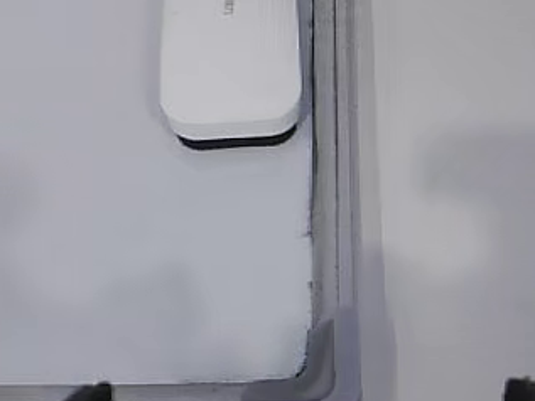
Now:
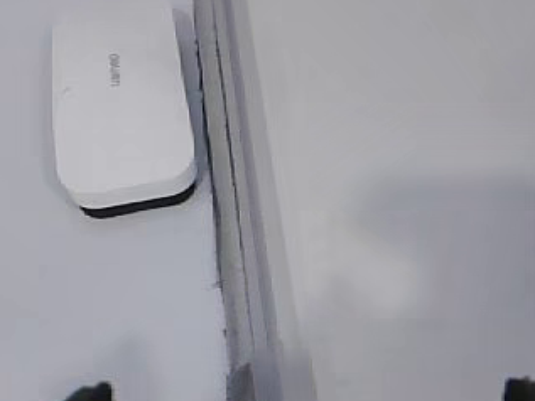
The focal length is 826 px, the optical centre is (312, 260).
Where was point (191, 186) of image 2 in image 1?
[292, 128]
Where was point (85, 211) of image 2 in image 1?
[182, 140]
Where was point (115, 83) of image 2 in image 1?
[228, 11]
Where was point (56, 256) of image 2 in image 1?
[149, 184]
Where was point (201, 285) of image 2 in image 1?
[291, 233]
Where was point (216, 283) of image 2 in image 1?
[307, 233]
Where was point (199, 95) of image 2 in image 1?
[310, 32]
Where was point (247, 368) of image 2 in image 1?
[329, 324]
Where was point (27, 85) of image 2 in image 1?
[137, 2]
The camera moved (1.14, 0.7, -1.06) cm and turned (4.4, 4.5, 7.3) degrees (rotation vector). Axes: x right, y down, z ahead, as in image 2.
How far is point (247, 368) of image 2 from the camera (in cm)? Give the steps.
Same point in image 1: (329, 324)
Lens distortion: small
Corrected for the turn = (329, 324) rotated by (-4.4, -4.5, -7.3) degrees = (276, 390)
Disparity in x = 276 - 247 = 29 px
Pixels from centre = 276 - 312 = -36 px
Depth = (focal length × move right - pixels from centre × move ahead) / disparity = (826 × 1.14 - (-36) × (-1.06)) / 29 = (941.64 - 38.16) / 29 = 903.48 / 29 = 31.2 cm
